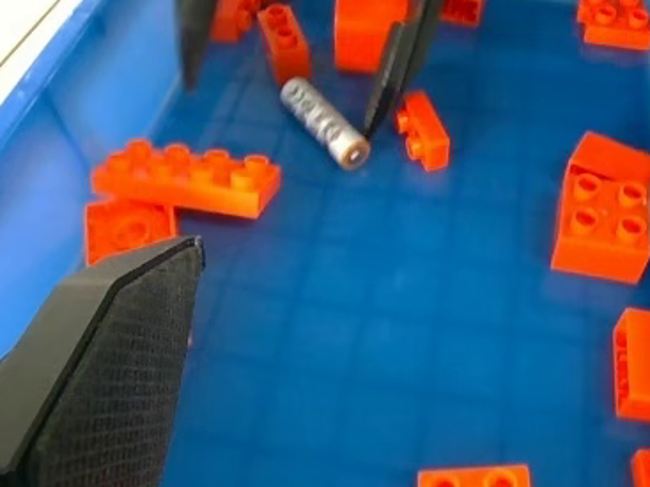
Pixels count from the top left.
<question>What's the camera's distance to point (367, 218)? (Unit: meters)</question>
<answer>0.249 m</answer>
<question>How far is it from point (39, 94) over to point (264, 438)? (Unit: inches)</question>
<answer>4.8 in</answer>
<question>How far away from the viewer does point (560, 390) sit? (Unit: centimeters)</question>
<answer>20.7 cm</answer>
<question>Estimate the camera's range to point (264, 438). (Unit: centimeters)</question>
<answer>20.8 cm</answer>
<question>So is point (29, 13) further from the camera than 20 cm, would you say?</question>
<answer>Yes</answer>
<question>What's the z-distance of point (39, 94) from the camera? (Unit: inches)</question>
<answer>8.5 in</answer>
